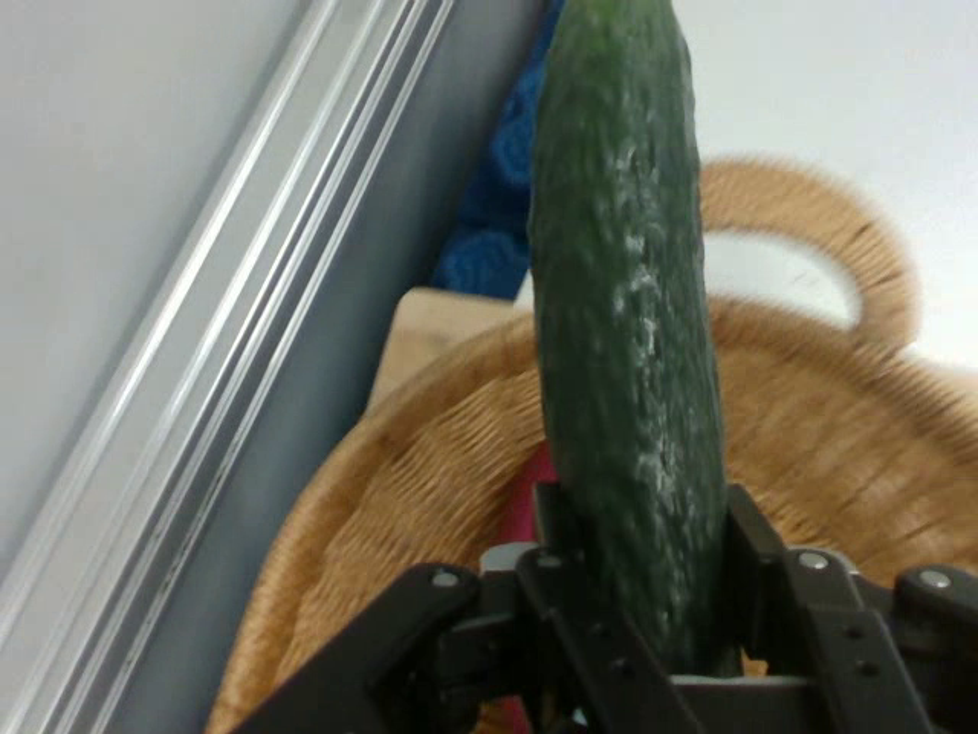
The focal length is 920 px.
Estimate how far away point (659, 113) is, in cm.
15.7
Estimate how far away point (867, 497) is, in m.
0.332
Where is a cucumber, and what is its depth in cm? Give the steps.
Location: (633, 421)
Edge pixels: (538, 346), (707, 331)
Apparent span = √((707 - 538)² + (346 - 331)²) = 170 px
Actual span ≈ 3.0 cm
Distance from the camera = focal length · actual span / apparent span = 920 · 3.0 / 170 = 16.2 cm
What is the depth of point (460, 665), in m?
0.130
